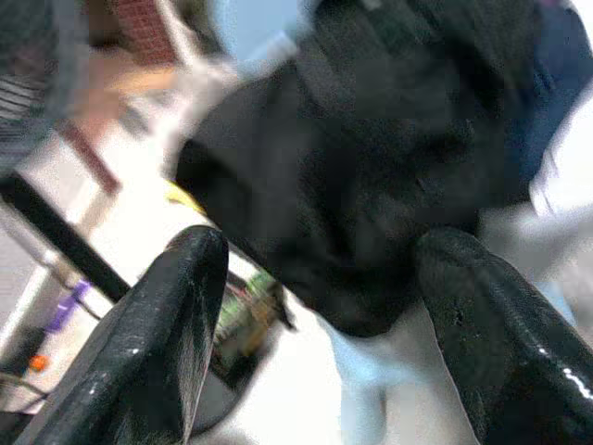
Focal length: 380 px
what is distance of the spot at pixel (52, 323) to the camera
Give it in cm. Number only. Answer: 89.8
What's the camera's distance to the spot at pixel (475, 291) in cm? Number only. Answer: 7.2
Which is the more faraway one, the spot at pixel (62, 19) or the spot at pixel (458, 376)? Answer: spot at pixel (62, 19)
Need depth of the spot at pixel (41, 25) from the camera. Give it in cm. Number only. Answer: 30.6
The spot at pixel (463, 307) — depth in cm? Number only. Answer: 7.6
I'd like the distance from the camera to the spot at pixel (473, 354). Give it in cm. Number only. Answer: 7.3
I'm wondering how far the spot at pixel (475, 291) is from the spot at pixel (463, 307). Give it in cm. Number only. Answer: 0.6
